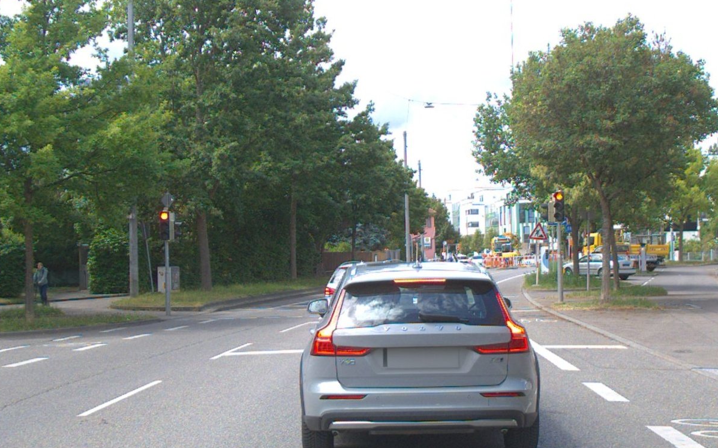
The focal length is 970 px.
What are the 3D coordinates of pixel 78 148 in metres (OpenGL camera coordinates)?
(-7.32, 1.88, -25.45)

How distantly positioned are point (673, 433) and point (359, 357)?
328 cm

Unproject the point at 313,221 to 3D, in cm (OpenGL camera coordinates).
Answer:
(-262, 15, -5579)

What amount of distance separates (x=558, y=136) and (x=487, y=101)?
18.4 meters

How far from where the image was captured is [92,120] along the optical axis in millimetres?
28067

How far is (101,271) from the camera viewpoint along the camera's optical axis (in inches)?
1773

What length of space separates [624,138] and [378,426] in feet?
61.7

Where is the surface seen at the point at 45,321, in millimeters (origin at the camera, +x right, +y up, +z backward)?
(-8538, -2548, -26336)

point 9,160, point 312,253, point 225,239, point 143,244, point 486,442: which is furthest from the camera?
point 312,253

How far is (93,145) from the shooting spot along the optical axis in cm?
2514

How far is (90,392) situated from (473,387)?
7.30 meters

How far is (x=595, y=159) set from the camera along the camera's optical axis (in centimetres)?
2470

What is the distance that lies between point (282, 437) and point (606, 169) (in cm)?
1913

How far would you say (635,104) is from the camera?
23966mm

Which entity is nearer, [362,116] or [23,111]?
[23,111]

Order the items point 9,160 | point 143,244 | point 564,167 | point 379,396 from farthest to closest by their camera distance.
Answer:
point 143,244 → point 564,167 → point 9,160 → point 379,396

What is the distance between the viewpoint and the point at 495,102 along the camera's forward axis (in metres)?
42.6

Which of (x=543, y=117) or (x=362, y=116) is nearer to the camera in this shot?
(x=543, y=117)

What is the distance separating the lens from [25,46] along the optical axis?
24272 millimetres

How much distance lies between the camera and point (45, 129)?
2394cm

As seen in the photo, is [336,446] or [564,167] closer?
[336,446]

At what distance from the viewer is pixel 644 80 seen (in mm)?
24125

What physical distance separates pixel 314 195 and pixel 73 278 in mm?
14611
